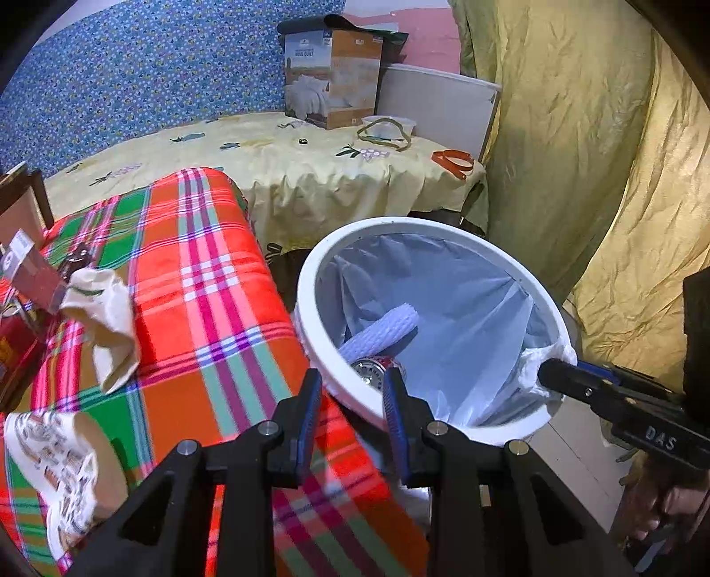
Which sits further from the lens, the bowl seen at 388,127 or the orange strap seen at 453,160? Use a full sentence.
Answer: Checking the orange strap seen at 453,160 against the bowl seen at 388,127, the farther from the camera turns out to be the bowl.
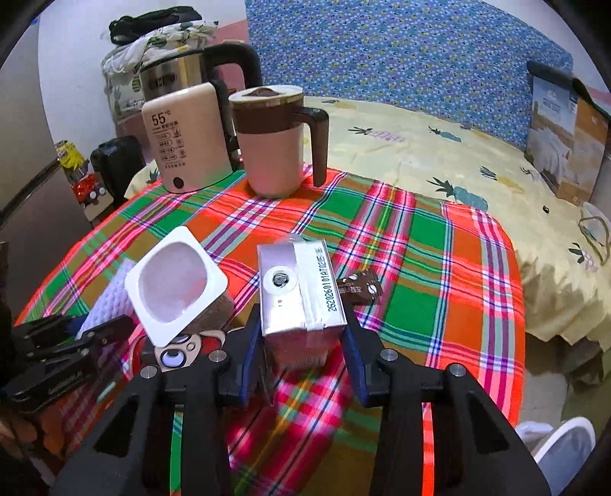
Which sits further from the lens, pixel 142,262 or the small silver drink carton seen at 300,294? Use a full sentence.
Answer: Checking the small silver drink carton seen at 300,294 against pixel 142,262, the farther from the camera turns out to be pixel 142,262.
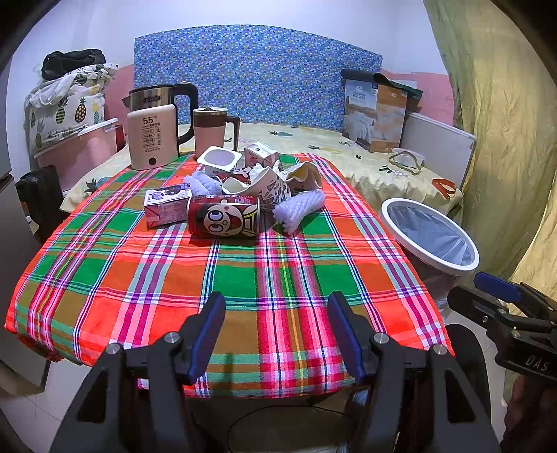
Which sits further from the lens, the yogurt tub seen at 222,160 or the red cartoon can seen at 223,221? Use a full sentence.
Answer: Checking the red cartoon can seen at 223,221 against the yogurt tub seen at 222,160, the farther from the camera turns out to be the yogurt tub.
